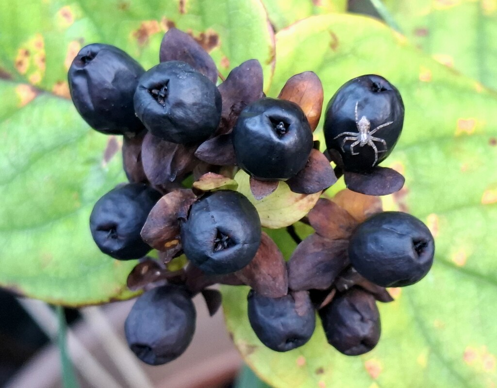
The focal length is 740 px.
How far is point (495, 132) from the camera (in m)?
0.12
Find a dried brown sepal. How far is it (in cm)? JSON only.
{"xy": [240, 92], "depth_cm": 8.5}
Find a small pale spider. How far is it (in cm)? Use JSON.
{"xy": [364, 136], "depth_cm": 7.9}
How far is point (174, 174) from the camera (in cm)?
8.4
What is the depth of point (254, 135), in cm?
7.5
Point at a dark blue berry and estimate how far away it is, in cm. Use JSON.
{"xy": [105, 88], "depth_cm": 8.3}
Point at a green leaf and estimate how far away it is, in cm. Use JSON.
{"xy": [277, 203], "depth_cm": 8.8}
